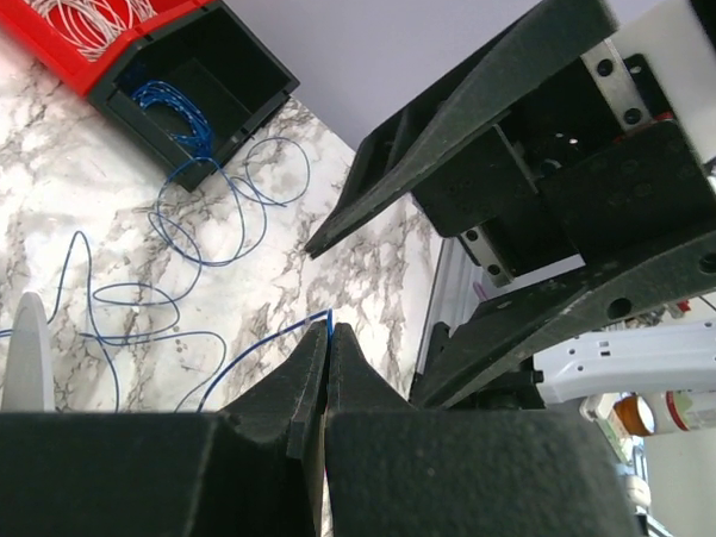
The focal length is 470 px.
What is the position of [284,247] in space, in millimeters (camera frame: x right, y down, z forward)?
(-83, -24, 526)

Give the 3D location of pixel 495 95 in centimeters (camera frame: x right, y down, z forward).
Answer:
(4.4, -5.5, 15.0)

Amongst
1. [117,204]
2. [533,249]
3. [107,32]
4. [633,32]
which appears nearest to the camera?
[633,32]

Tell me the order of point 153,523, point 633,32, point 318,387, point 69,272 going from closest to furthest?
1. point 153,523
2. point 318,387
3. point 633,32
4. point 69,272

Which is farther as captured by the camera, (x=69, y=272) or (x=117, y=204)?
(x=117, y=204)

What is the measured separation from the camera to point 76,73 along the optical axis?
0.40m

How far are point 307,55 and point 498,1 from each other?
250 mm

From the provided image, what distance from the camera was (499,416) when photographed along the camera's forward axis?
1.31 inches

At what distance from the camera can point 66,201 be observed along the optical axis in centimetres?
39.1

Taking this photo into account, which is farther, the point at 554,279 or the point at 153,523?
the point at 554,279

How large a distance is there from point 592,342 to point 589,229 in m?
0.33

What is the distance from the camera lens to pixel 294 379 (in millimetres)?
96

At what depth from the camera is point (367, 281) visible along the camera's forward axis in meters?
0.59

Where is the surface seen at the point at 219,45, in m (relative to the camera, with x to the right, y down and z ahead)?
(-0.155, -0.249, 0.519)

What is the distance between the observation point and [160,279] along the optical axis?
41.8cm

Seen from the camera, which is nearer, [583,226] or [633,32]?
[633,32]

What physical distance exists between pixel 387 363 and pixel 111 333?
1.002ft

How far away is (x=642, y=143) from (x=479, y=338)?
8.7 centimetres

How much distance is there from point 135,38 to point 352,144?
0.36 metres

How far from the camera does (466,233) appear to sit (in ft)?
0.70

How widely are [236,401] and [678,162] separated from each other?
0.515 feet

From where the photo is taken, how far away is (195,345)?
0.41m

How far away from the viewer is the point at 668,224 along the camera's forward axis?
162 mm
